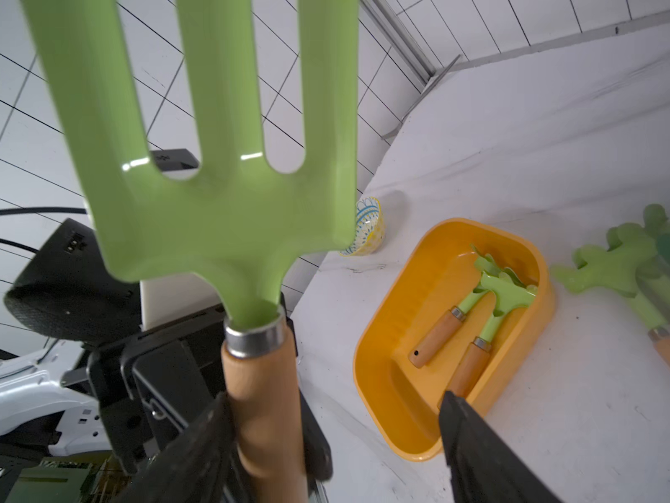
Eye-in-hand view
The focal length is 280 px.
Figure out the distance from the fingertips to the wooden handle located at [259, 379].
3.2 centimeters, roughly.
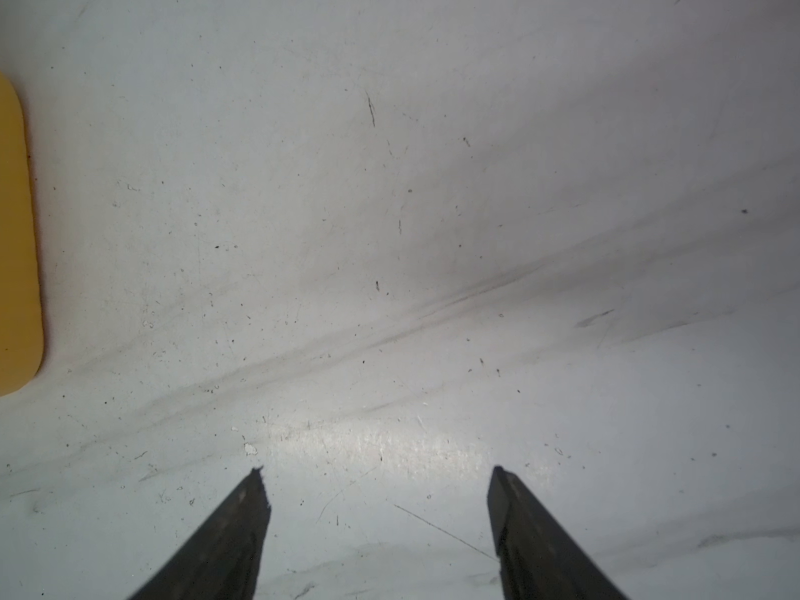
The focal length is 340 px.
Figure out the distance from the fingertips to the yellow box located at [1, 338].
28.1 centimeters, roughly.
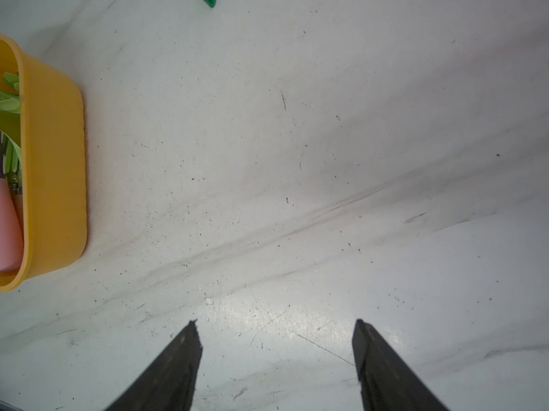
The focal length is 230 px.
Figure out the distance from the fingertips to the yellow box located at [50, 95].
33.0 centimeters, roughly.
